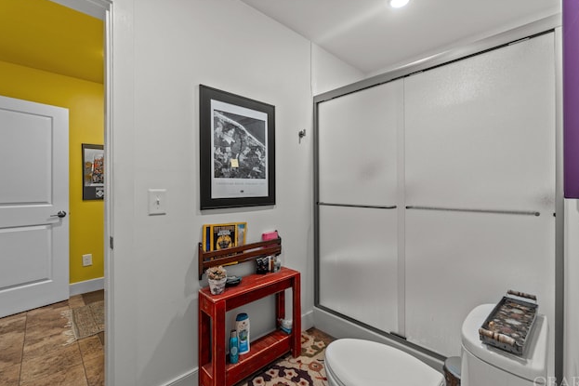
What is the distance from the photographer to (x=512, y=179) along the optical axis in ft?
4.46

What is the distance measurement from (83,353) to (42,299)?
1.24m

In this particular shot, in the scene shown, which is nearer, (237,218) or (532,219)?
(532,219)

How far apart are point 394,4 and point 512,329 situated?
207 cm

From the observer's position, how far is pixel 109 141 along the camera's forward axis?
1.33 m

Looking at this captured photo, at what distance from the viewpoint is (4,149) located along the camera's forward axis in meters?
2.53

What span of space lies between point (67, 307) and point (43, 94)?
226 cm

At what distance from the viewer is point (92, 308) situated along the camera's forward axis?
2.71 m

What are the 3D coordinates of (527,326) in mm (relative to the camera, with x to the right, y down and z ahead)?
(797, 445, 897)

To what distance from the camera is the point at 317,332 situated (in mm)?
2281

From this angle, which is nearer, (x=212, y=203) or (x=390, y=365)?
(x=390, y=365)

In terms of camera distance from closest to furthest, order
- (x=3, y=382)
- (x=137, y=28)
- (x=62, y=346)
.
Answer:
(x=137, y=28), (x=3, y=382), (x=62, y=346)

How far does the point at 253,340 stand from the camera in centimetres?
193

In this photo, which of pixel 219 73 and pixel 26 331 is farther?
pixel 26 331

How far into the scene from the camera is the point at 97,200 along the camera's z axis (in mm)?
3231

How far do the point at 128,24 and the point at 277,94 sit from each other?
1034mm

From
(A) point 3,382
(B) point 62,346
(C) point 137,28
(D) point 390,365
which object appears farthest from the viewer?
(B) point 62,346

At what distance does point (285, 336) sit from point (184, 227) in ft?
3.60

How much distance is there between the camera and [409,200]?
5.72 ft

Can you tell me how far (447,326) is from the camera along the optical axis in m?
1.58

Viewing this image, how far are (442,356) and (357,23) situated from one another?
7.95ft

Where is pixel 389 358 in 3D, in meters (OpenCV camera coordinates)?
(0.45, 0.74, 1.19)

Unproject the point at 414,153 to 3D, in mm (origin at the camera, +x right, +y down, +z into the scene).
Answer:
(800, -257, 1714)
